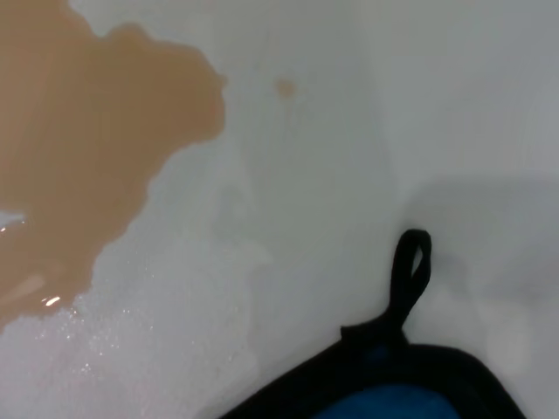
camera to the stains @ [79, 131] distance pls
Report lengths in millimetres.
221 mm
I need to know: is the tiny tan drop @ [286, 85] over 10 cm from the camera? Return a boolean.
true
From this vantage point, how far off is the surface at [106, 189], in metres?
0.220 m
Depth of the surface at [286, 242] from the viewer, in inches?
8.7 in
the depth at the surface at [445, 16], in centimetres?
23.7 cm
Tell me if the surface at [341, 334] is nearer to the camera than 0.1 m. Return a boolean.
false
